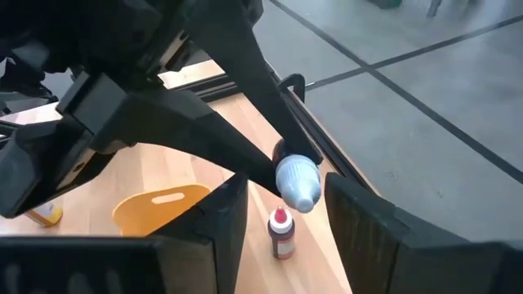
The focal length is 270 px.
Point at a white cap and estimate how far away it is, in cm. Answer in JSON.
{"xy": [297, 184], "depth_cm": 10.2}
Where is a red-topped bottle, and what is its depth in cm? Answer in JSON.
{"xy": [280, 233], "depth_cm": 32.3}
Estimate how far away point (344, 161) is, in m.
0.473
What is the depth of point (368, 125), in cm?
171.9
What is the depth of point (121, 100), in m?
0.097
